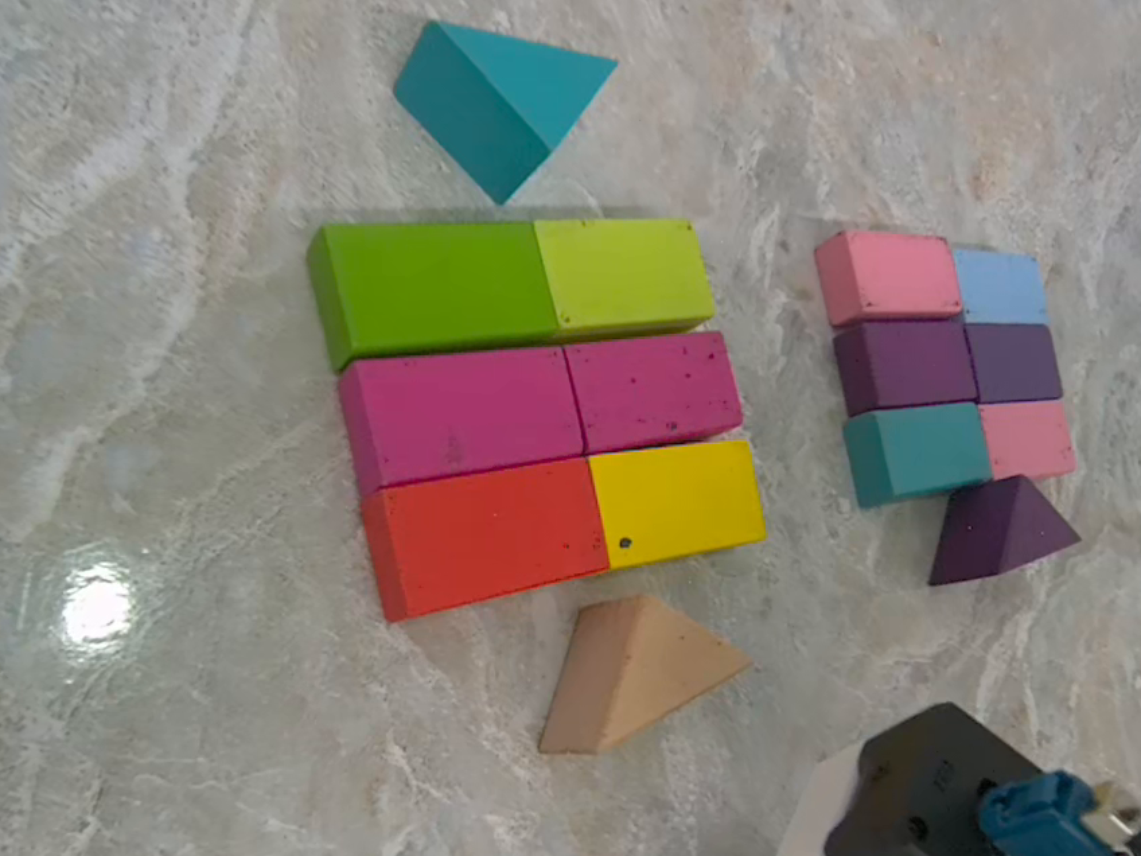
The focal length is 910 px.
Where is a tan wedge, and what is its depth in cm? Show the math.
Position in the image: (638, 676)
Edges: (586, 605), (655, 722)
Apparent span = √((655 − 586)² + (722 − 605)²) = 136 px
Physical span ≈ 3.6 cm
Depth = focal length × physical span / apparent span = 910 × 3.6 / 136 = 24.1 cm
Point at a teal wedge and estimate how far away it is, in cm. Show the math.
Position in the image: (505, 105)
Edges: (419, 38), (564, 138)
Apparent span = √((564 − 419)² + (138 − 38)²) = 176 px
Physical span ≈ 4.3 cm
Depth = focal length × physical span / apparent span = 910 × 4.3 / 176 = 22.2 cm
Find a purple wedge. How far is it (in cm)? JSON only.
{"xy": [1003, 530], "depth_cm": 32.2}
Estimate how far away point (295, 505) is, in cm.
21.5
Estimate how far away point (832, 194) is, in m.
0.34
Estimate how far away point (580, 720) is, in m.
0.23
